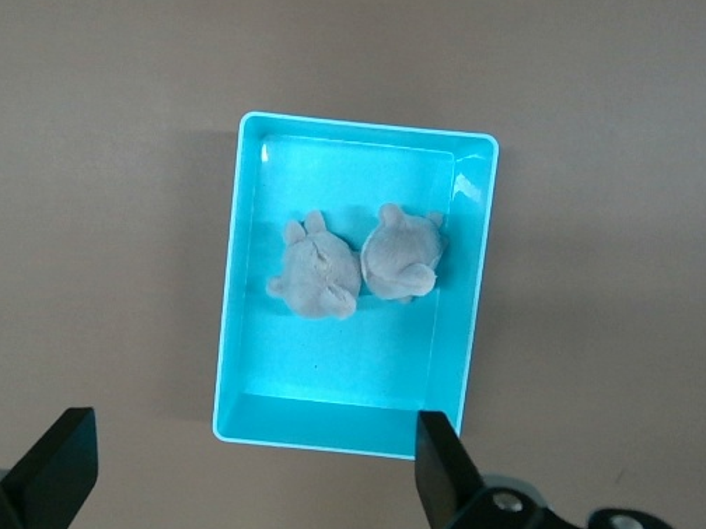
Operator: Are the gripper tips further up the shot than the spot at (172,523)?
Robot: Yes.
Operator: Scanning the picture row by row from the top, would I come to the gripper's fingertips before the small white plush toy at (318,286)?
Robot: No.
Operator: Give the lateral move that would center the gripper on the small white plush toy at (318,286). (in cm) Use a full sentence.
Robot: The lateral move that lines the hand up with the small white plush toy at (318,286) is 3.8 centimetres right.
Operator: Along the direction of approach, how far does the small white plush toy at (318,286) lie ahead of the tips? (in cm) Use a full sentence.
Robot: Depth-wise, along the approach, the small white plush toy at (318,286) lies in front of the fingers by 38.2 centimetres.
